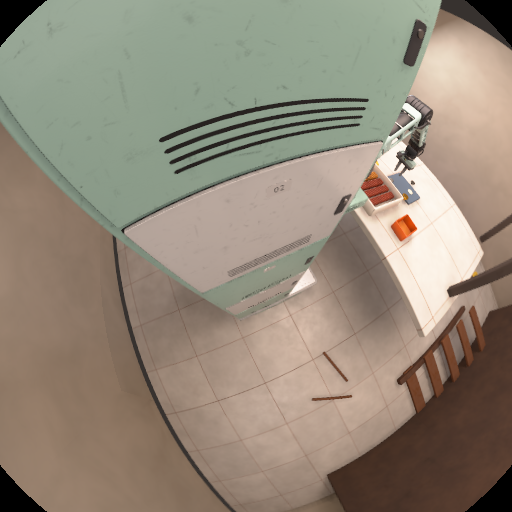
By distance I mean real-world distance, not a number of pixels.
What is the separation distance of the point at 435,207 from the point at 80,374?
2.42 meters

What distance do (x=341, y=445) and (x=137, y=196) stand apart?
2.02m

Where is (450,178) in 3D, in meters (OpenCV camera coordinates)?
(2.703, -1.077, 1.666)

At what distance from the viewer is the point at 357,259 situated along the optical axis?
161.4cm

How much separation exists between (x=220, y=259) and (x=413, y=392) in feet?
6.79

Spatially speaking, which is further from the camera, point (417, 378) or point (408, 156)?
point (417, 378)

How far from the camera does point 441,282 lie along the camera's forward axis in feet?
2.39

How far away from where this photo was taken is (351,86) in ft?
0.38

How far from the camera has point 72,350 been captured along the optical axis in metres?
0.71

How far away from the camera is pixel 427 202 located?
0.92 m

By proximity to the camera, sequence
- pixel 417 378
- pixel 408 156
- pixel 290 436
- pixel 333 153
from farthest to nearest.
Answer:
pixel 417 378 > pixel 290 436 > pixel 408 156 > pixel 333 153

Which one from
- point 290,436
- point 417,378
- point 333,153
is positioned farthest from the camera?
point 417,378

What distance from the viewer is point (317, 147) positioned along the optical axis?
18.0 centimetres

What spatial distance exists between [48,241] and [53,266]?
17.8 centimetres

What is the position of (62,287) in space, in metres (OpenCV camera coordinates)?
(-1.244, 0.202, 0.838)

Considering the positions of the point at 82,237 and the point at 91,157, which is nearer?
the point at 91,157

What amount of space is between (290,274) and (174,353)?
1.25 metres

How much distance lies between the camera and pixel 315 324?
1.43m

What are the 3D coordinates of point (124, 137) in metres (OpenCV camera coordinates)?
(-0.083, -0.075, 0.091)

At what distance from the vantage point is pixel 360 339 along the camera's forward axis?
1.36 meters

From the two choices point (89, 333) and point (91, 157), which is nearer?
point (91, 157)

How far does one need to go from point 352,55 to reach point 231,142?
0.421 feet

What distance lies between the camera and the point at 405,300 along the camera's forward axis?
740mm
